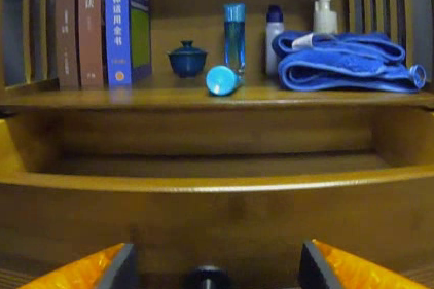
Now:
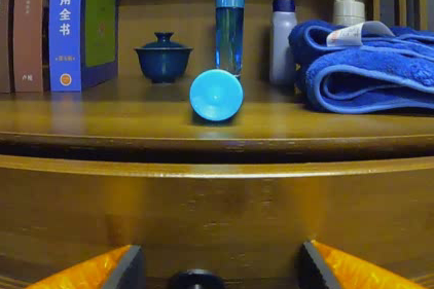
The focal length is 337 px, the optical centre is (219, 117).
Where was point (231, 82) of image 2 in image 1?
[230, 75]
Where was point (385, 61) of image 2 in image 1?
[326, 57]
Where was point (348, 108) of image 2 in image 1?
[304, 88]
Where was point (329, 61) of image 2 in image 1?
[291, 58]
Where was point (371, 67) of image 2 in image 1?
[317, 61]
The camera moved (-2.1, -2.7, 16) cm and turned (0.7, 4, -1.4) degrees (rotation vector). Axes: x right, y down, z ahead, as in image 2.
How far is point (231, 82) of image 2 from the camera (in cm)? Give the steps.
In image 1: (230, 75)
Lens distortion: too large to triangulate
Estimated depth ~ 19.7 cm
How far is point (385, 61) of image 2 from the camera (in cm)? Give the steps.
In image 1: (326, 57)
Lens distortion: too large to triangulate
Estimated depth ~ 22.2 cm
